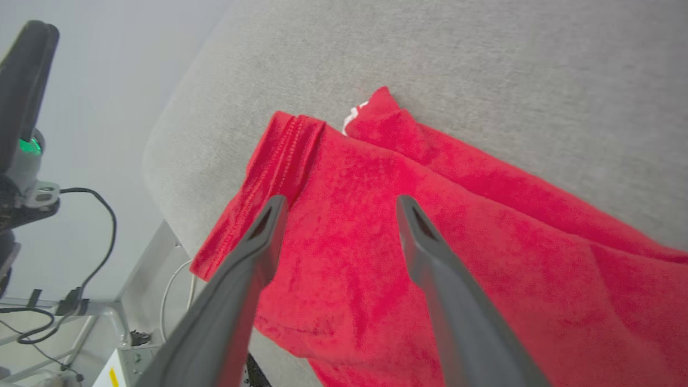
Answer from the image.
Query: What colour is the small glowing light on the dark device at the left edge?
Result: Green
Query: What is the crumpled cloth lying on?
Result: A grey fabric-like surface
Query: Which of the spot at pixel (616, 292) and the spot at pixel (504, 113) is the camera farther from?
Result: My answer is the spot at pixel (504, 113).
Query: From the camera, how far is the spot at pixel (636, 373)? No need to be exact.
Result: It's roughly 10 centimetres from the lens.
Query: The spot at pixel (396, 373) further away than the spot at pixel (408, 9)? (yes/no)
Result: No
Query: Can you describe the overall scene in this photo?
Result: A gripper's two dark fingers reach over a crumpled piece of red fabric spread on a grey surface. At the left, part of another dark mechanical device with a cable is visible, with a metal frame and more wires below it against a pale background.
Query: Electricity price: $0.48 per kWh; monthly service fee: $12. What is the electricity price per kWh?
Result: $0.48 per kWh
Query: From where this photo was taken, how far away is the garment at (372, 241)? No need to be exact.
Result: It's about 16 centimetres away.
